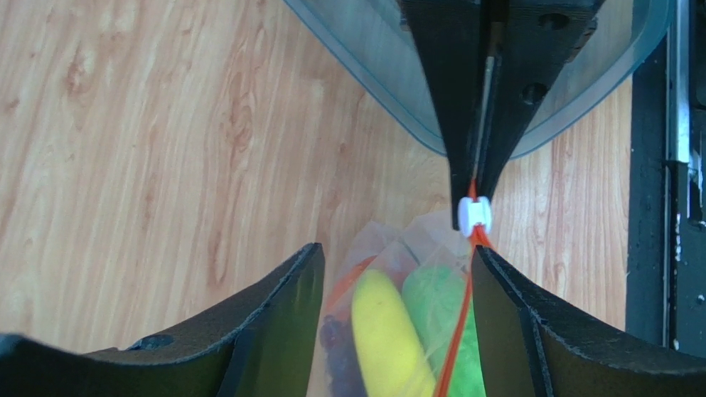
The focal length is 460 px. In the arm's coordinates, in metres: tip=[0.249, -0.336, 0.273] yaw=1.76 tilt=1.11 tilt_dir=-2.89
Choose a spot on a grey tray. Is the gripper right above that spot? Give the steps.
Grey tray: pixel (355, 16)
Where the gripper would land: (434, 292)
Error right in the image ≈ -0.076 m
Error up in the image ≈ 0.270 m
Image right, in the arm's axes = (cos(yaw), sin(yaw)) = (cos(1.76), sin(1.76)) = (-0.188, 0.982)
Image up, in the arm's axes = (-sin(yaw), cos(yaw)) = (-0.982, -0.188)
Move = error right × image right + error up × image up = -0.076 × (-0.188, 0.982) + 0.270 × (-0.982, -0.188) = (-0.251, -0.125) m
New position = tip + move = (0.249, -0.336) + (-0.251, -0.125) = (-0.002, -0.461) m
Length of the move = √((-0.251)² + (-0.125)²) = 0.280 m
Lined up (within 0.02 m)? 0.280 ≥ 0.02, so no
